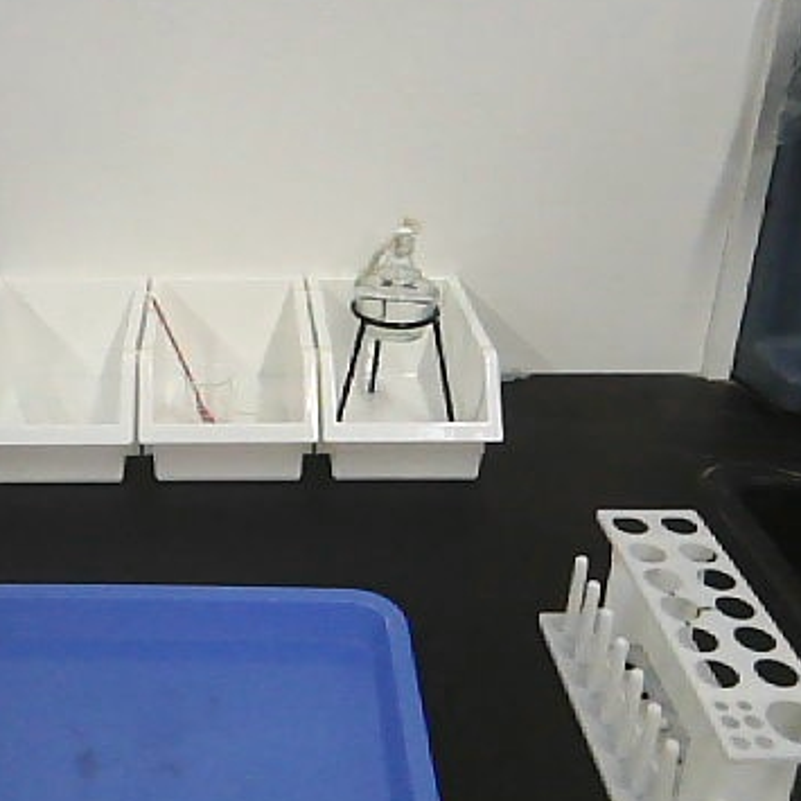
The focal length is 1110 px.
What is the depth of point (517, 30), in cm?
103.4
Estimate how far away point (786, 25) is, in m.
1.012
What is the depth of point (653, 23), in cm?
103.6
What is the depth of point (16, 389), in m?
1.132
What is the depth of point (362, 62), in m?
1.042
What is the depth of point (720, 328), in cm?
115.3
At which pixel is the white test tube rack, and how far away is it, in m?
(705, 705), 0.617 m
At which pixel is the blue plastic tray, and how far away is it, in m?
(21, 720), 0.727 m
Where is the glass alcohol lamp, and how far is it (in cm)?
(395, 301), 101.6 cm
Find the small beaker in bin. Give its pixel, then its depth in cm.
(201, 395), 107.4 cm
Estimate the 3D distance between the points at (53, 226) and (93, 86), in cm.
14.4
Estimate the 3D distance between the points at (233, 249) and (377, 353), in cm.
18.3
